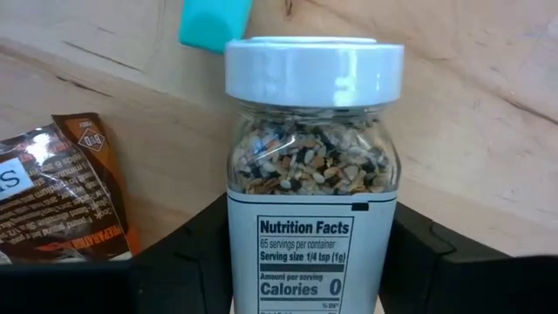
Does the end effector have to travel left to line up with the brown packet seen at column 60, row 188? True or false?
True

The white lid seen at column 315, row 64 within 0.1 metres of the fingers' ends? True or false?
True

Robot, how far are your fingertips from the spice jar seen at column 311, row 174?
approx 4.8 centimetres

